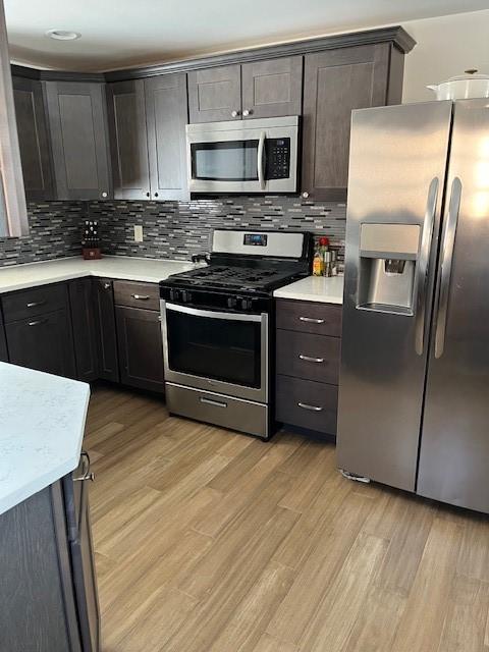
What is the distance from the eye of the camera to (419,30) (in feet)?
8.96

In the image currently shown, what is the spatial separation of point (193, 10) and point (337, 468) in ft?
7.99

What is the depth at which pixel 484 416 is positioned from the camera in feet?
6.93

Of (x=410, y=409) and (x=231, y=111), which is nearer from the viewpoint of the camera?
(x=410, y=409)

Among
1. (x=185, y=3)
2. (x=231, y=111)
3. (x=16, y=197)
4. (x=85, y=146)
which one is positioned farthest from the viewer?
(x=85, y=146)

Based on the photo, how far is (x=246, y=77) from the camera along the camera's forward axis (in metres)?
2.89

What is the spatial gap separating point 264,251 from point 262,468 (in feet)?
4.55

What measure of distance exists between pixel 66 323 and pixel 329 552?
222 cm

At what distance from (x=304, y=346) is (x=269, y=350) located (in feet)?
0.65

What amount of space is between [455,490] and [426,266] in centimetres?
102

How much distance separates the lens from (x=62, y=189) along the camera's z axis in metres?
3.54

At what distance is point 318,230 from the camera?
3.18m

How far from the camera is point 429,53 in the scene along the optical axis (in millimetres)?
2727

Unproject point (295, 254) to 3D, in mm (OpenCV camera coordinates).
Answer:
(325, -453, 3180)

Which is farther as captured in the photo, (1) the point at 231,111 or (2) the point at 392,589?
(1) the point at 231,111

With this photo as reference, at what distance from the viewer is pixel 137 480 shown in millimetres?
2584

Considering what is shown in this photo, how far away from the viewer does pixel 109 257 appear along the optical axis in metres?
4.07

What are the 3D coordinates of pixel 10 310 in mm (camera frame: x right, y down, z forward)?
(-1389, -94, 2992)

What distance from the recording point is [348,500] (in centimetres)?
241

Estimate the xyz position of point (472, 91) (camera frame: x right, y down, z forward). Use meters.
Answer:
(0.91, -0.94, 2.01)

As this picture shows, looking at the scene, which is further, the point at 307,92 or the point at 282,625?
the point at 307,92

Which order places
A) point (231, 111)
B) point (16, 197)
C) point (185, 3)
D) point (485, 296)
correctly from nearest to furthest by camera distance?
point (16, 197) < point (485, 296) < point (185, 3) < point (231, 111)

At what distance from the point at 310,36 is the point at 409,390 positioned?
2174mm
